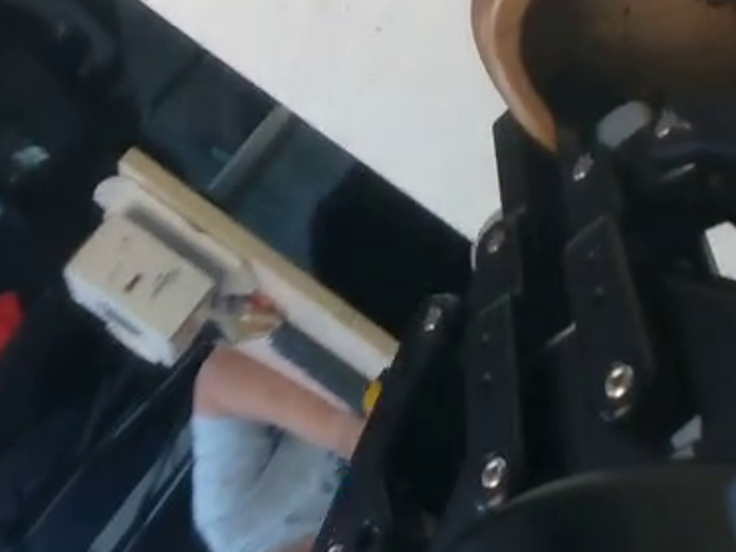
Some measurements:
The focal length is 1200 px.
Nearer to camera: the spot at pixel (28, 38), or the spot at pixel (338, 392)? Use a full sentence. In the comparison between the spot at pixel (28, 38) and the spot at pixel (338, 392), the closer to the camera is the spot at pixel (338, 392).
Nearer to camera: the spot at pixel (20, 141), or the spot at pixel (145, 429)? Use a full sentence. In the comparison between the spot at pixel (20, 141) and the spot at pixel (145, 429), the closer to the camera is the spot at pixel (20, 141).
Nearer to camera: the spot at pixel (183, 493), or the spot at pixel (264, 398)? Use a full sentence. In the comparison between the spot at pixel (183, 493) and the spot at pixel (264, 398), the closer to the camera is the spot at pixel (264, 398).
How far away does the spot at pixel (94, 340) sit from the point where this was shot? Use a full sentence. The range from the camera to the spot at pixel (94, 340) is 2.91 meters.
